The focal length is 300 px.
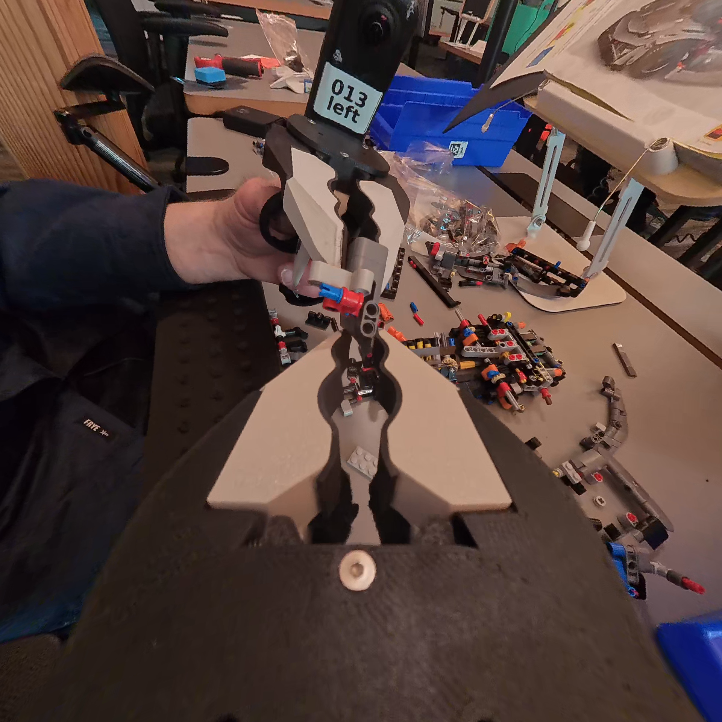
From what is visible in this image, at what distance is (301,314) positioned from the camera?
0.331 meters

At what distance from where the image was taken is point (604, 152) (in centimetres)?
31.1

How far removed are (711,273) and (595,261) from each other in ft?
3.292

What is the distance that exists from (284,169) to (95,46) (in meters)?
0.738

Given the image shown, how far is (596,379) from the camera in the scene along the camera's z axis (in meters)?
0.326

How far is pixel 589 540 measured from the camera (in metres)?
0.058

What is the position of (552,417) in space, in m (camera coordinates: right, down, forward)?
(0.183, 0.054, 0.289)

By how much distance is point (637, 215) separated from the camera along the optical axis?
1756mm

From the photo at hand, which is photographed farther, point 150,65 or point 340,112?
point 150,65

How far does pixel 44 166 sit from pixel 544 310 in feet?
2.935

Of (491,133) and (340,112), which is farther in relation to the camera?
(491,133)

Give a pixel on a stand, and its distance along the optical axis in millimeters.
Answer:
[550,173], 435 millimeters

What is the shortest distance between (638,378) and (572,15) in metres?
0.516

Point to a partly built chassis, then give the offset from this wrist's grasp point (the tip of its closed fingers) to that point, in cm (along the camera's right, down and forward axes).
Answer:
(504, 363), offset (13.6, 1.7, 13.6)

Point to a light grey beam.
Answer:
[332,273]

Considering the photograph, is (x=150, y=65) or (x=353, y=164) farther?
(x=150, y=65)

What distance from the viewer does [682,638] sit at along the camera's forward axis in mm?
165

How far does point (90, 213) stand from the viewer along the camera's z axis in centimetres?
26.1

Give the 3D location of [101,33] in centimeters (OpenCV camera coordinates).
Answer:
(-95.0, -120.1, 111.0)

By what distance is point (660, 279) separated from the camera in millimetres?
468
